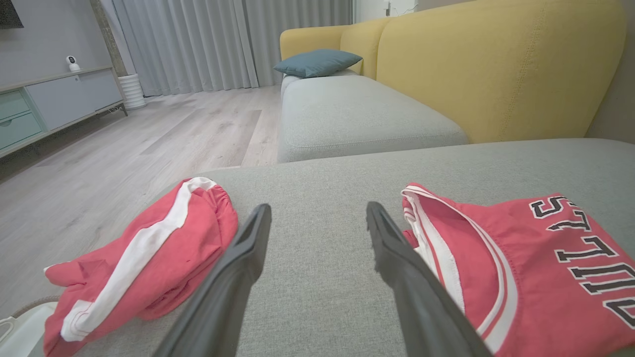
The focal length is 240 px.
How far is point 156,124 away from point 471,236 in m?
2.616

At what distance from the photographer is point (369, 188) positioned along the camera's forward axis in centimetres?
37.8

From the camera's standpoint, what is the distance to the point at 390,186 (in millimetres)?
375

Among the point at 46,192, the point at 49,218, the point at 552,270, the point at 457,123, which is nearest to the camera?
the point at 552,270

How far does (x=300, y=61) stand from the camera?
5.462 ft

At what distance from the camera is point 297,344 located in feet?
0.667

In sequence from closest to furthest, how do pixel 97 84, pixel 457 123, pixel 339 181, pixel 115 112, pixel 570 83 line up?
pixel 339 181 → pixel 570 83 → pixel 457 123 → pixel 97 84 → pixel 115 112

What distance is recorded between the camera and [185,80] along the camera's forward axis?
341.5 centimetres

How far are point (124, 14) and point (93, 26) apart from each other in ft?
2.165

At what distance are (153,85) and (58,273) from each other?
409.7 centimetres

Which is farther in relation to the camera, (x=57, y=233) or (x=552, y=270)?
(x=57, y=233)

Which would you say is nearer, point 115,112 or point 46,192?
point 46,192

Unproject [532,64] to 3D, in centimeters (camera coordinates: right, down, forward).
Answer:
(51.7, -30.1, 55.6)

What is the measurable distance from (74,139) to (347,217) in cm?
272.2

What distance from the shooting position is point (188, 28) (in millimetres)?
3103

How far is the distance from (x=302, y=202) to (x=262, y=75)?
3667mm

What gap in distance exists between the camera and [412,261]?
0.073m

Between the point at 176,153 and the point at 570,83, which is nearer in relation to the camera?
the point at 570,83

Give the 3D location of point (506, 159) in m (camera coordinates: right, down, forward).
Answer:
(0.343, -0.054, 0.431)

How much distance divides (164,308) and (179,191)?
0.529 ft

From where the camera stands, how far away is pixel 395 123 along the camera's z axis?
0.717m

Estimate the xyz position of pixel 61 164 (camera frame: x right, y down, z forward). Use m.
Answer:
(-1.695, -0.167, 1.523)

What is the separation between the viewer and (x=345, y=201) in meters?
0.353
